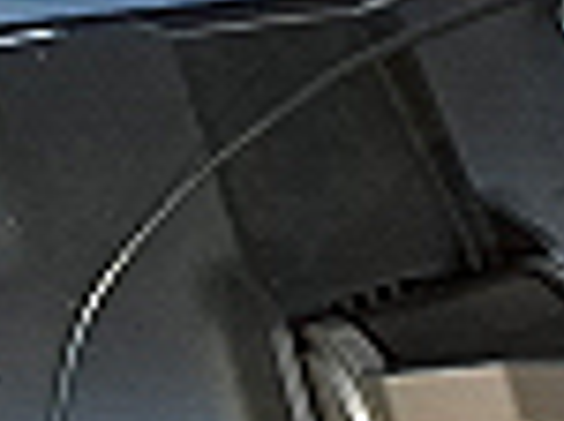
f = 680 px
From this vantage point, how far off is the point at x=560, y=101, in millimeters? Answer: 563 millimeters or so.
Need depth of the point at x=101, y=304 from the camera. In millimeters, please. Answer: Its depth is about 398 millimeters.
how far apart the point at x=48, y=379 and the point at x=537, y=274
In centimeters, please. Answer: ~29.4 centimeters
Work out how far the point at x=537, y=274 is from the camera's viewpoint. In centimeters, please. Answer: That's 41.2 centimeters.
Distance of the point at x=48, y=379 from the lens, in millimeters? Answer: I'd say 376 millimeters.
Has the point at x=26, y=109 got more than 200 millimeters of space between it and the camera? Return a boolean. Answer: True
